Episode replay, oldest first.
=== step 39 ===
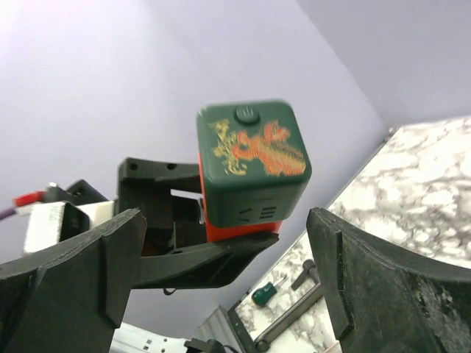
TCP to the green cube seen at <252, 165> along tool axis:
17 mm.
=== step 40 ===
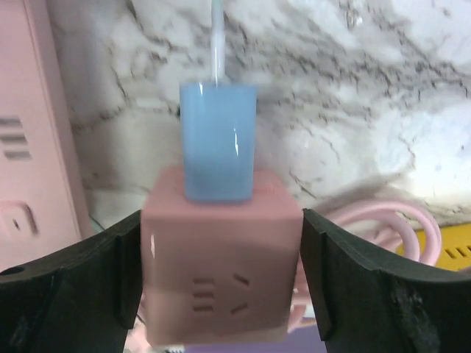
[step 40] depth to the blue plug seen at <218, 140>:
100 mm.
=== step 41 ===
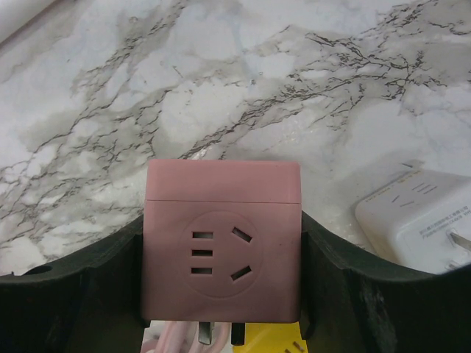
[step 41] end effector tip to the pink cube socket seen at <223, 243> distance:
47 mm.
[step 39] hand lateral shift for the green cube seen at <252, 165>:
14 mm right.
